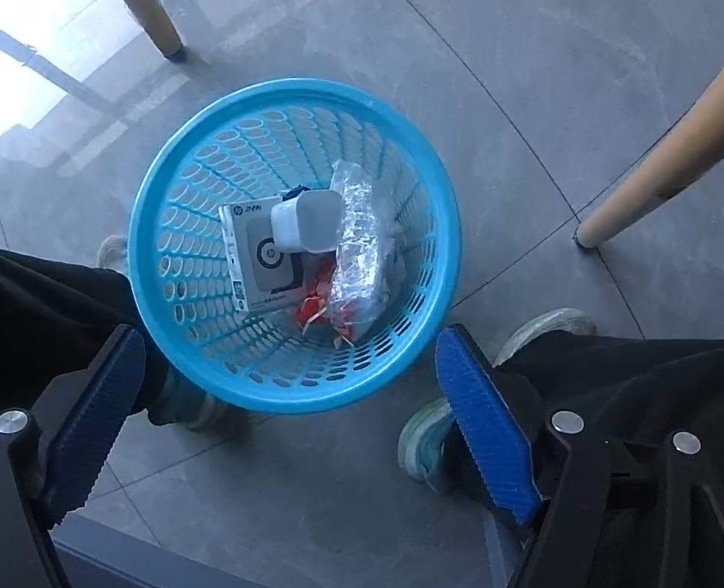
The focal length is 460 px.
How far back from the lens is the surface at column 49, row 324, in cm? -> 33.9 centimeters
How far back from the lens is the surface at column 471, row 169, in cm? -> 58.1 centimeters
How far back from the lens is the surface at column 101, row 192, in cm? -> 61.6 centimeters
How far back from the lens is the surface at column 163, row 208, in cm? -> 37.5 centimeters
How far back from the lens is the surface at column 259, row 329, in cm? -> 50.8 centimeters
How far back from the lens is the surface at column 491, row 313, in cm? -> 58.3 centimeters
